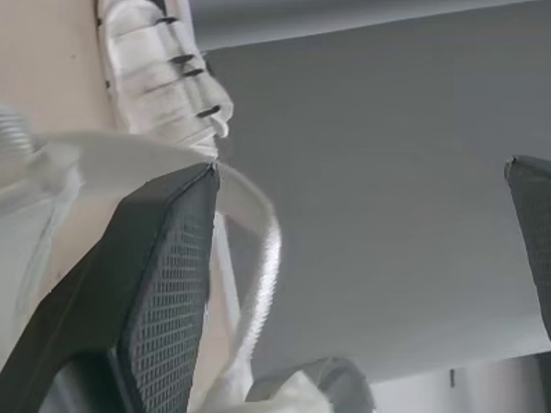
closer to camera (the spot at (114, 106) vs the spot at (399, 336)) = spot at (114, 106)
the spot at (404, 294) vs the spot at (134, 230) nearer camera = spot at (134, 230)
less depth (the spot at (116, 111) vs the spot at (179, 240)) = spot at (179, 240)
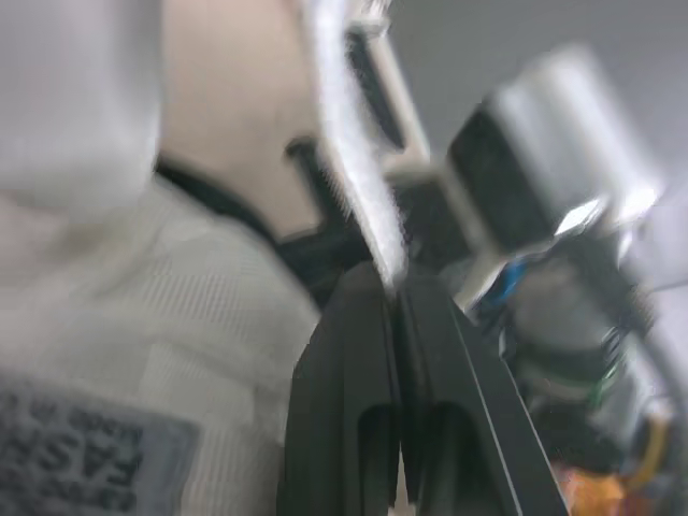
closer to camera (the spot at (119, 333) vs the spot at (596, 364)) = spot at (119, 333)
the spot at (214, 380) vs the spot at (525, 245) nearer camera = spot at (214, 380)
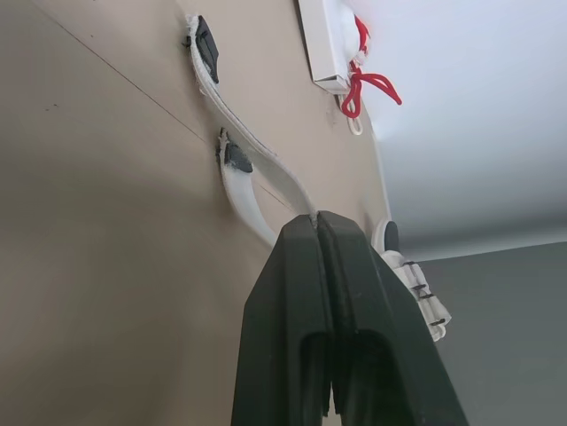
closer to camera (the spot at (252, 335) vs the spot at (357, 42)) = spot at (252, 335)
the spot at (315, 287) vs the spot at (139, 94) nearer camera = spot at (315, 287)
